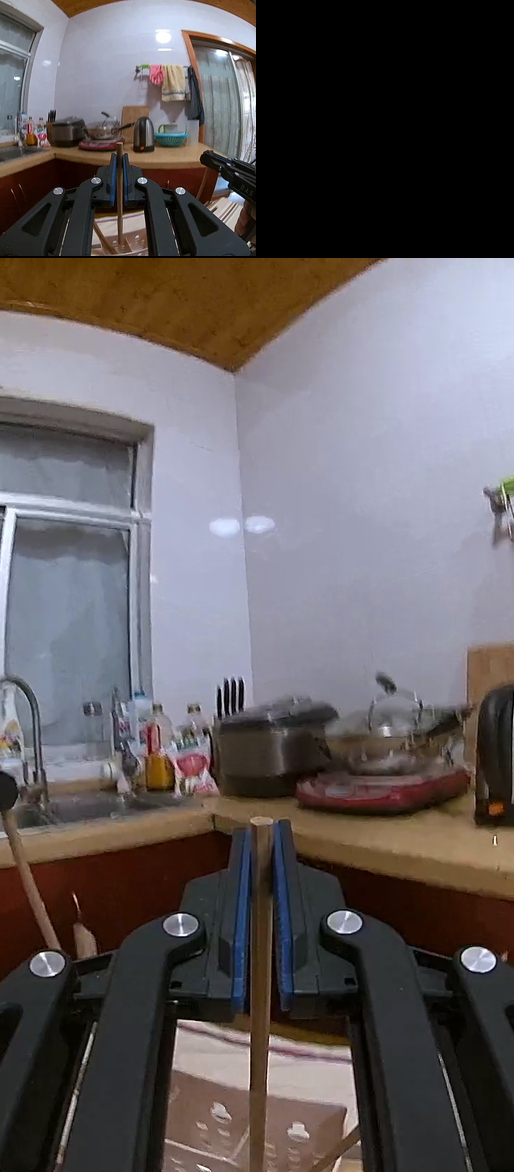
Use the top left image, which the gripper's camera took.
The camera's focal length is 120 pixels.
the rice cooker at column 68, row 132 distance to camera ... 34.2 in
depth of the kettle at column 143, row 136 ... 29.6 in
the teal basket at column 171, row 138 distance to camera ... 33.3 in
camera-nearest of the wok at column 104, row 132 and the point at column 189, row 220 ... the point at column 189, row 220
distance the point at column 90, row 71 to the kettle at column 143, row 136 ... 40.1 in
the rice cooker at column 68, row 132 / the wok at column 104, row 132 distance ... 11.5 in
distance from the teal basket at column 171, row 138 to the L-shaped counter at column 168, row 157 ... 9.4 in
